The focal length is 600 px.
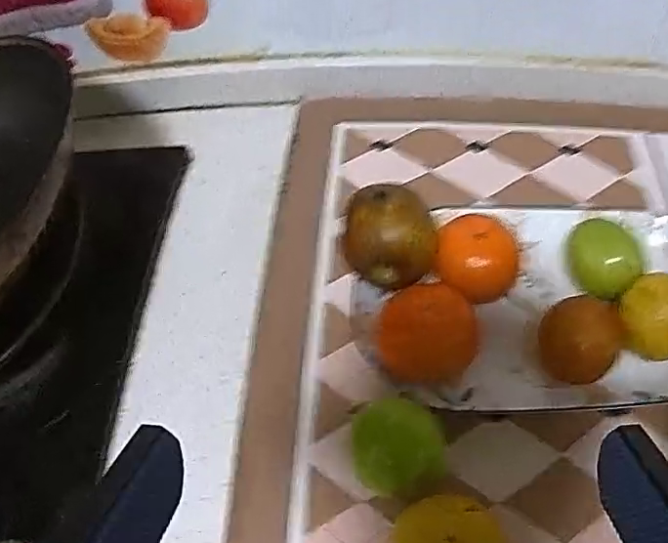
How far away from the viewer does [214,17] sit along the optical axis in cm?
49.2

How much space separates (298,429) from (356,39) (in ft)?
1.101

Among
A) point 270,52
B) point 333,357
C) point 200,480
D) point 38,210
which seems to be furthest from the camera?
point 270,52

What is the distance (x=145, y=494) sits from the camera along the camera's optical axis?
0.319ft

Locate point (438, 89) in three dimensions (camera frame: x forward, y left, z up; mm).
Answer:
(526, -95, 168)

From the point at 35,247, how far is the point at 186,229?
15.2 centimetres

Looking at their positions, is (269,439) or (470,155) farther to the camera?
(470,155)

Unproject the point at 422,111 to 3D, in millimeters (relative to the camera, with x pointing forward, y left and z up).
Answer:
(527, -79, 145)

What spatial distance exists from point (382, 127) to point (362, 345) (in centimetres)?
22.6

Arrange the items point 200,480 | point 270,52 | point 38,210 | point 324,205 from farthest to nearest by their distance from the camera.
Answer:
point 270,52
point 324,205
point 200,480
point 38,210

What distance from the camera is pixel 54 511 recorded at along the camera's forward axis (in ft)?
1.152

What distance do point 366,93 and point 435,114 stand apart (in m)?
0.067

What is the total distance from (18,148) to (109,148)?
120 millimetres

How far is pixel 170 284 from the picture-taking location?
450 millimetres

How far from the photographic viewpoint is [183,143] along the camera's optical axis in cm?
53.9

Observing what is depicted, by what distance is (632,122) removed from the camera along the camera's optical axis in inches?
19.65

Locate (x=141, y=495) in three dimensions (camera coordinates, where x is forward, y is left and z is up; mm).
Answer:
(96, 34, -39)

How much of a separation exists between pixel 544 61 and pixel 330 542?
1.419 feet

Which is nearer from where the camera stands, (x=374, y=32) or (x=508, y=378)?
(x=508, y=378)

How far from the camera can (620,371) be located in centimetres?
36.0

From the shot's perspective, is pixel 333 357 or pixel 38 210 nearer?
pixel 38 210

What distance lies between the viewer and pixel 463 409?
0.345m

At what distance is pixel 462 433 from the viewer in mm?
362
